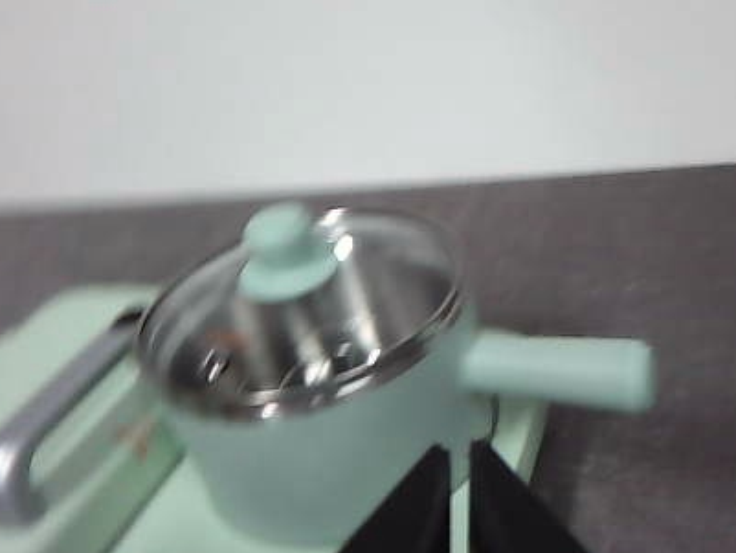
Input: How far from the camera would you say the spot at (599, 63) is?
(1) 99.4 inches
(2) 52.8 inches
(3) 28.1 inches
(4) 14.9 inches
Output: 3
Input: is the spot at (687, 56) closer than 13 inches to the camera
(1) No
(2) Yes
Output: 1
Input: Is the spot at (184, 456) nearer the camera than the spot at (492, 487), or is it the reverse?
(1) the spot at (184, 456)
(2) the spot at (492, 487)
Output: 2
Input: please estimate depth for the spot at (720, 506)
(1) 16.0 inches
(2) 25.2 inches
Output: 1
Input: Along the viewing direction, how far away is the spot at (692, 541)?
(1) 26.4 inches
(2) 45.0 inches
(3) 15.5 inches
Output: 3
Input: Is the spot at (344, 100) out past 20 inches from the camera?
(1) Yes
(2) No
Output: 1
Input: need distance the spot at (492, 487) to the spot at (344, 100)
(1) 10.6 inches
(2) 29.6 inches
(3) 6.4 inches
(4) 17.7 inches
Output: 2
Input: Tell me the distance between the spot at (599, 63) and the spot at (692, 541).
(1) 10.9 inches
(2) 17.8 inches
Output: 2
